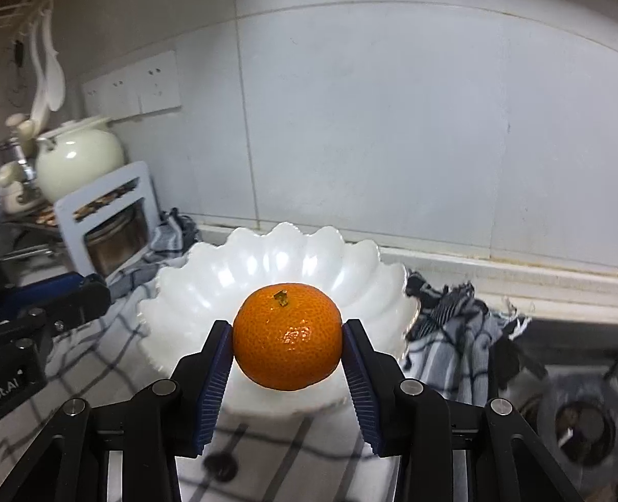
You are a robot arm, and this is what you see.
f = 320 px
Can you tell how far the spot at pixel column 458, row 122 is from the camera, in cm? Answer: 30.9
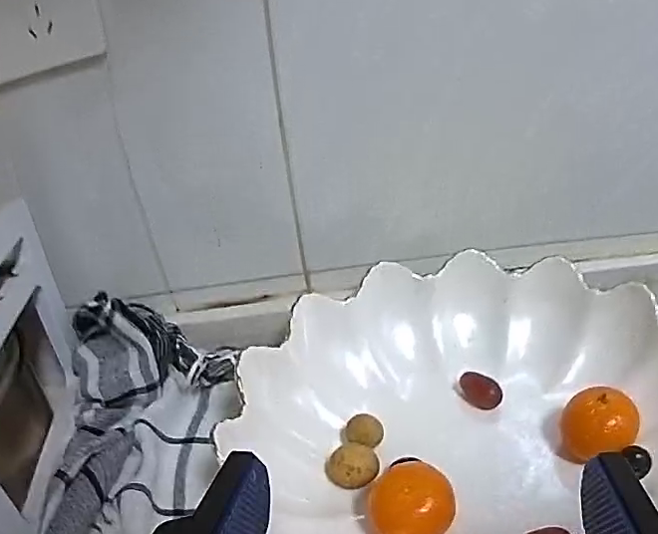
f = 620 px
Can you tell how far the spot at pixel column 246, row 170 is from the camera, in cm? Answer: 40.6
